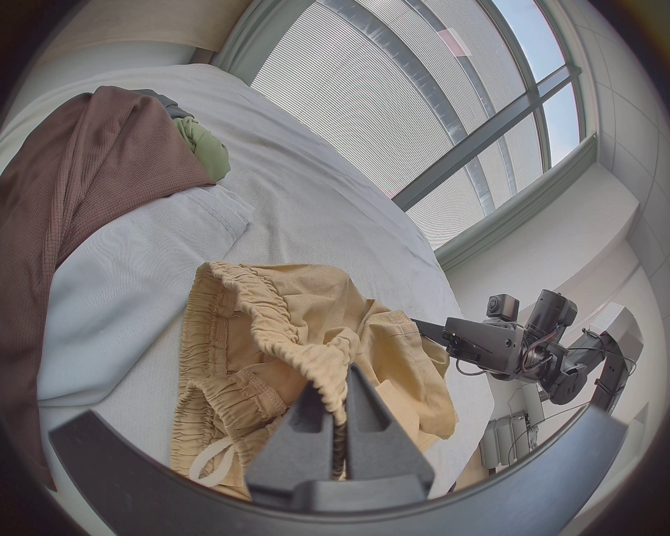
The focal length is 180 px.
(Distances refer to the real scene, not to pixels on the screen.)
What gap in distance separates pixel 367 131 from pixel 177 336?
52.56 inches

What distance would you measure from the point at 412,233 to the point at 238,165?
1.021m

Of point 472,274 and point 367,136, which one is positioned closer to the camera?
point 367,136

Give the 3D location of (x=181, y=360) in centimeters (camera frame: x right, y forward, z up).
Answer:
(-11.4, 9.9, -6.8)

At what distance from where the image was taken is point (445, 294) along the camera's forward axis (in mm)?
866

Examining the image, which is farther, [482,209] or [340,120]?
[482,209]

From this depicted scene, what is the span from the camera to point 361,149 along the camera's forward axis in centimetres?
108.4

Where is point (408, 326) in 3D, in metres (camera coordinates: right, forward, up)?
(0.081, 0.185, -0.063)

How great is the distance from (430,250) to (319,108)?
122.1 centimetres

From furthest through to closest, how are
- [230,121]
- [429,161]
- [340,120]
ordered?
[429,161]
[340,120]
[230,121]

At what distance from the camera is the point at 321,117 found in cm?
89.8

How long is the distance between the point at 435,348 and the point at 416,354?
0.057m

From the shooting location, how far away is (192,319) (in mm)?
118

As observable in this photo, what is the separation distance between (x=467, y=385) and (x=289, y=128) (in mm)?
1117

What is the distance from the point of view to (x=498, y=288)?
4.795ft

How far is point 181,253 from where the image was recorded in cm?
12.8

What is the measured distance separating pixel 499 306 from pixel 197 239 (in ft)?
1.129

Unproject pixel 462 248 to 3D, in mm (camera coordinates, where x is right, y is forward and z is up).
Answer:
(1303, 1605, 208)

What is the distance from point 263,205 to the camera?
26.3cm

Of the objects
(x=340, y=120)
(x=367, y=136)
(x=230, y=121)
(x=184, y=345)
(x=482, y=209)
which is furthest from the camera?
(x=482, y=209)

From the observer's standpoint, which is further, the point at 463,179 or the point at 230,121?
the point at 463,179

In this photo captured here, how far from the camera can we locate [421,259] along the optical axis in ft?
2.711

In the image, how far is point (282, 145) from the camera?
0.424 m
